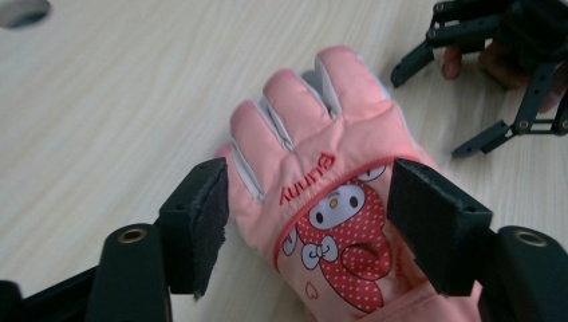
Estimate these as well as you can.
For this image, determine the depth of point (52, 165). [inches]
approximately 8.2 in

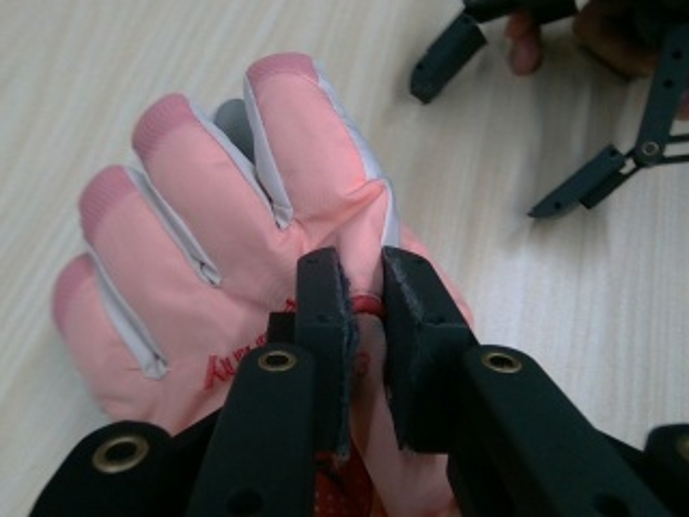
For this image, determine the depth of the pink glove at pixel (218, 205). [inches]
approximately 4.7 in

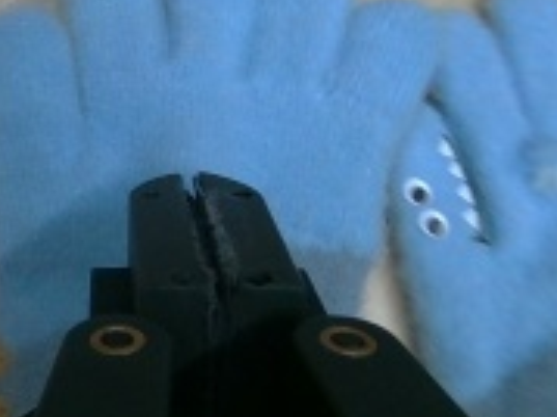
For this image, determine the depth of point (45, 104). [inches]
approximately 4.7 in

